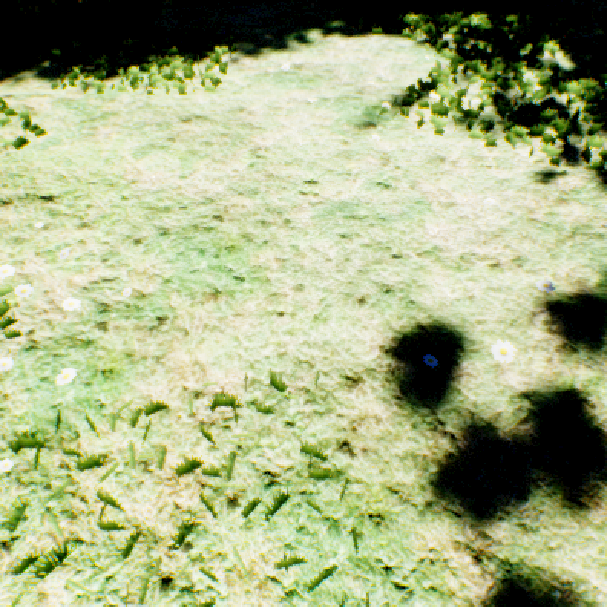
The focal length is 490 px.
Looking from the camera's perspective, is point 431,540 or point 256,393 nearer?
point 431,540

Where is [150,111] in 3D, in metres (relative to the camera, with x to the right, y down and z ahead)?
(-1.18, -1.50, 3.69)

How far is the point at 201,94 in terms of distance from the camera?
389 centimetres

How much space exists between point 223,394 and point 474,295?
1288mm

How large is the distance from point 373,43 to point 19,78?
10.7 feet

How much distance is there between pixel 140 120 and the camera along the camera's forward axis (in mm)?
3587

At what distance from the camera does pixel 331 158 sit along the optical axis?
3230 millimetres

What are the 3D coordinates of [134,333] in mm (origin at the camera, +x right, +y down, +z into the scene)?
(-792, 130, 2298)

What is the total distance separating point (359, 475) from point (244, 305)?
3.13 feet

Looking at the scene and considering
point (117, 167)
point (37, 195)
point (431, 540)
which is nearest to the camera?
point (431, 540)

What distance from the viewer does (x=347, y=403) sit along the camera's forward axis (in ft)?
6.77

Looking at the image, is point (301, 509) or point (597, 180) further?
point (597, 180)

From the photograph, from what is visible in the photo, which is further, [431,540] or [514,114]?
[514,114]

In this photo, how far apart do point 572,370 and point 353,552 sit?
1197mm

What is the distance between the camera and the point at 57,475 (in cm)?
188

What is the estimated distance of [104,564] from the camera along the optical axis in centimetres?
170

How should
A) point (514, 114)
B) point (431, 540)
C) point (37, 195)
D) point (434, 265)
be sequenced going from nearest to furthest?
point (431, 540) < point (434, 265) < point (37, 195) < point (514, 114)

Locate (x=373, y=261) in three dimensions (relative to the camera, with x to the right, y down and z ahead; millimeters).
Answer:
(363, -230, 2558)

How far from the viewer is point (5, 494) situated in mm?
1835

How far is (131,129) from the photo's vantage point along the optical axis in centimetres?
349

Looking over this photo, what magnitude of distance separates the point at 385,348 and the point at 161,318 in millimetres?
1064

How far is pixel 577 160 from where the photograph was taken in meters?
3.23

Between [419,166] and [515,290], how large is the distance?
1.16m
